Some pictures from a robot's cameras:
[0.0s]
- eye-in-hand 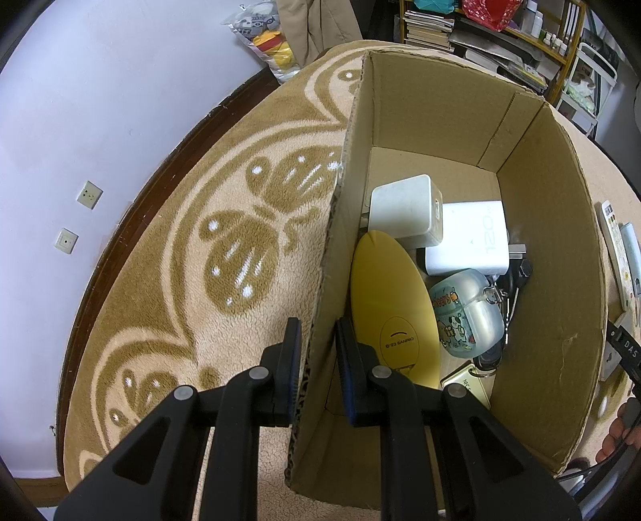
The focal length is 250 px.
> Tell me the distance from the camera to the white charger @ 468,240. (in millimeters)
~143 mm
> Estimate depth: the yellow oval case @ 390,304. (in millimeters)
~139 mm
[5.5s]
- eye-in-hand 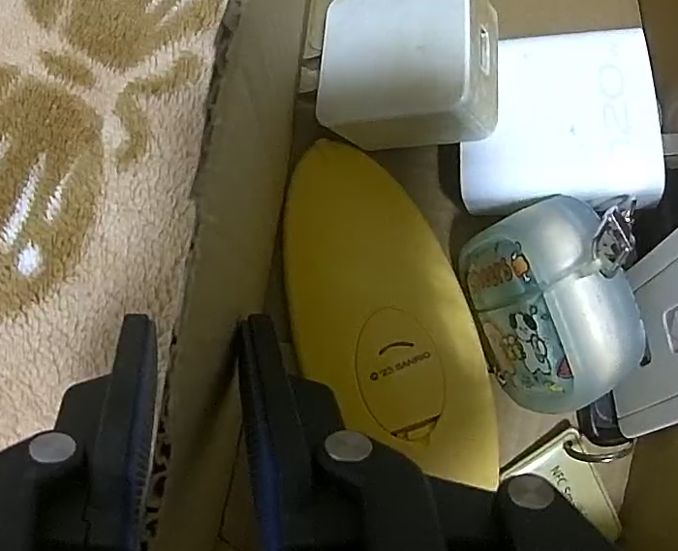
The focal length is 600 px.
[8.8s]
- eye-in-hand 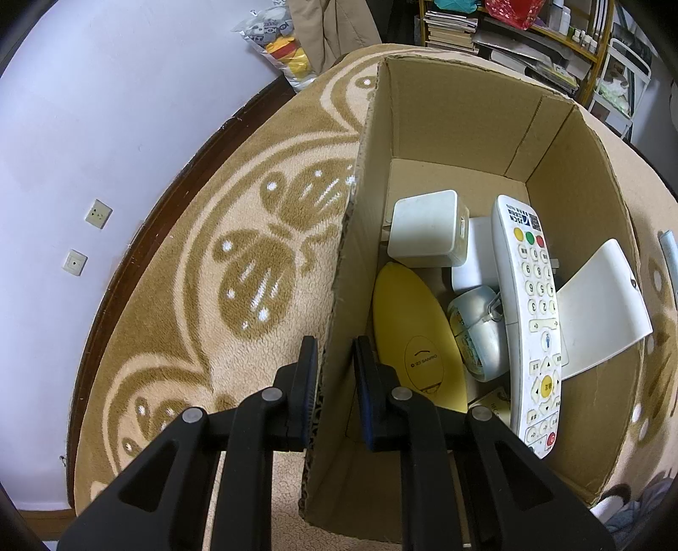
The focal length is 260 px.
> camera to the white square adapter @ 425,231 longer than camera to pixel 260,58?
no
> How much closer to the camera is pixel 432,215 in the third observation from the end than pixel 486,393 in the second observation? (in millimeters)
34 mm
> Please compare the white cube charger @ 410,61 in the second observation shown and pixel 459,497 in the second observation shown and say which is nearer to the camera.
pixel 459,497 in the second observation shown
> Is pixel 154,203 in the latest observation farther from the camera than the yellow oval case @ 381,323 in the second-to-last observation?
yes
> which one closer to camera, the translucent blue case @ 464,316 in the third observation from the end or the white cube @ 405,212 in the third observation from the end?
the translucent blue case
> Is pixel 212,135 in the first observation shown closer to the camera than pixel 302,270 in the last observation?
no
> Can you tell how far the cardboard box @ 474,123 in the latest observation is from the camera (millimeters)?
~149 mm
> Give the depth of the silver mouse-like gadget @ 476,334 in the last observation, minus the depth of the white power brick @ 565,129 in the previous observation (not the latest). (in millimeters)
-23 mm
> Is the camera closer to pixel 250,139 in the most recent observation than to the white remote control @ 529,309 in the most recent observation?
no
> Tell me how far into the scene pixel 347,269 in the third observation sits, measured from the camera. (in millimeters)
~94 mm
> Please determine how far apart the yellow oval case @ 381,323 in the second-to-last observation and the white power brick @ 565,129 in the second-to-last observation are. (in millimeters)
~76 mm
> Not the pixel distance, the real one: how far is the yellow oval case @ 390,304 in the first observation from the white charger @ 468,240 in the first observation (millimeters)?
~70 mm
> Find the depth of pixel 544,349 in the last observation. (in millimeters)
~94 mm
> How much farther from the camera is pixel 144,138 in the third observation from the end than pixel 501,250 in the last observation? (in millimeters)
588 mm
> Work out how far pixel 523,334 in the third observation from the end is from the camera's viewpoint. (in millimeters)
~124 mm
